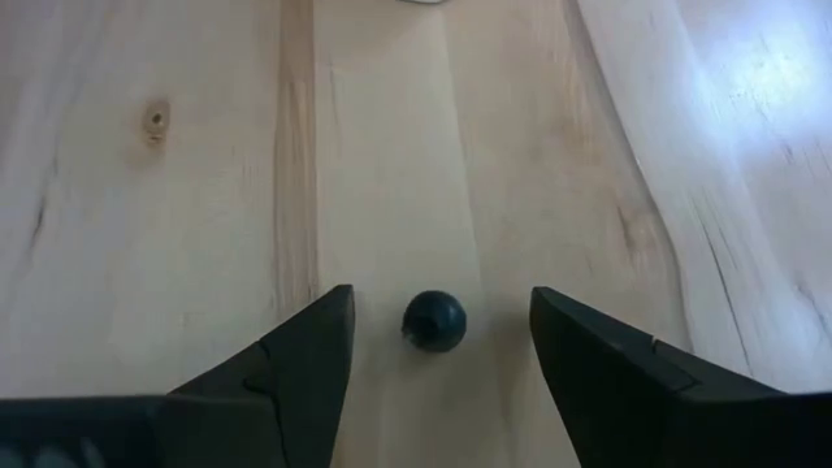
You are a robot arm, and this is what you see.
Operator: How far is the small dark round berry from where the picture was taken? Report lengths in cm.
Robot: 10.5
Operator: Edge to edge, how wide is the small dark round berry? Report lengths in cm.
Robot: 1.6
